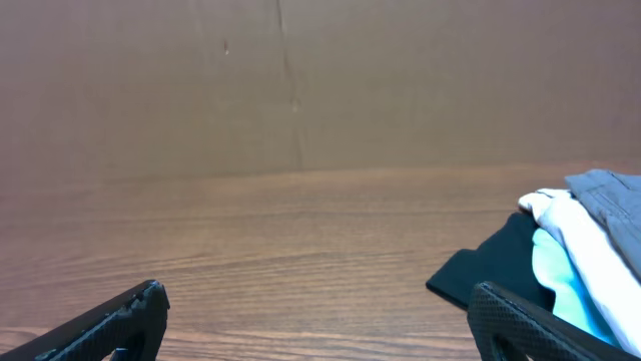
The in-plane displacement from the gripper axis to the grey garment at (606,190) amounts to 0.30 m right and 0.08 m down.
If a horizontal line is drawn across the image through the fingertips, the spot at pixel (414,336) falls below it.
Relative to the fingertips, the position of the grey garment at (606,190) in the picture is higher.
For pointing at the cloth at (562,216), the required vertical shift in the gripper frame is down.
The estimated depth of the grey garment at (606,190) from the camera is 0.33 m.
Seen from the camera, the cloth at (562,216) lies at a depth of 0.34 m.
